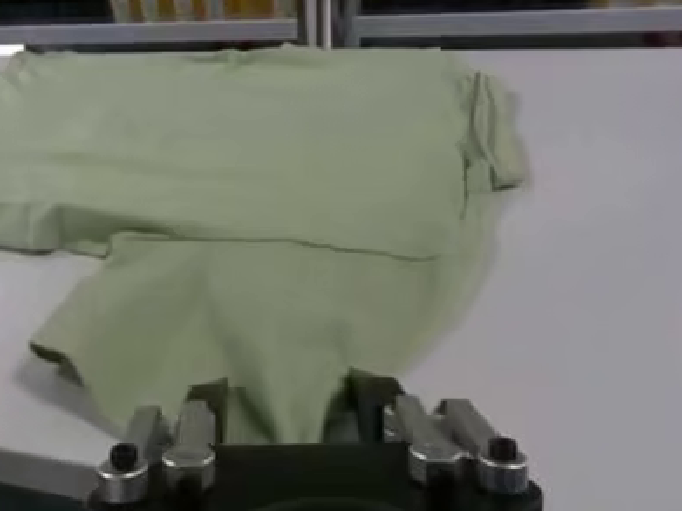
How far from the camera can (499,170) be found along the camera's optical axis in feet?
1.380

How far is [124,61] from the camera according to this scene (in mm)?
672

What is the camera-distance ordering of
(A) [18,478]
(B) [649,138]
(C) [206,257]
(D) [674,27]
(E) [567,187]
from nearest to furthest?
(A) [18,478]
(C) [206,257]
(E) [567,187]
(B) [649,138]
(D) [674,27]

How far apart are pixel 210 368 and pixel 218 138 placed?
0.267 m

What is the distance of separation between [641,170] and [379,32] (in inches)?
32.96

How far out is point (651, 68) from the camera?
613mm

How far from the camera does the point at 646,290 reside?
32.2 cm

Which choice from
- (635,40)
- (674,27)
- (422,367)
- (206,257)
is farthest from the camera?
(635,40)

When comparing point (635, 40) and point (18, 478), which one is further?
point (635, 40)

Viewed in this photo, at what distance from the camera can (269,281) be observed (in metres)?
0.302

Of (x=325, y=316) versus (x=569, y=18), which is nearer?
(x=325, y=316)

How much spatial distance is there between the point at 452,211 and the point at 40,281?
0.830ft

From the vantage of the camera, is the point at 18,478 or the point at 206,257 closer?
the point at 18,478

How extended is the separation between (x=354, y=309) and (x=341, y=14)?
100.3 cm

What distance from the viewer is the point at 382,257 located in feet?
1.090

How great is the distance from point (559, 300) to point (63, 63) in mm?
627

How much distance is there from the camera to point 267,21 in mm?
1181

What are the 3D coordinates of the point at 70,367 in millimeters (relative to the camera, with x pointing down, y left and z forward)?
(50, 120, 244)

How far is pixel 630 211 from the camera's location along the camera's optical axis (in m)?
0.390

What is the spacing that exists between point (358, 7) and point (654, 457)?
1.098 m

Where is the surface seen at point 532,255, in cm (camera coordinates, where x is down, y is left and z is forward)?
(0.0, -11.0, 35.0)

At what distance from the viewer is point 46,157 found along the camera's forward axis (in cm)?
44.8

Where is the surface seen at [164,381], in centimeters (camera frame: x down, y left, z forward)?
(5.8, 8.2, 25.9)
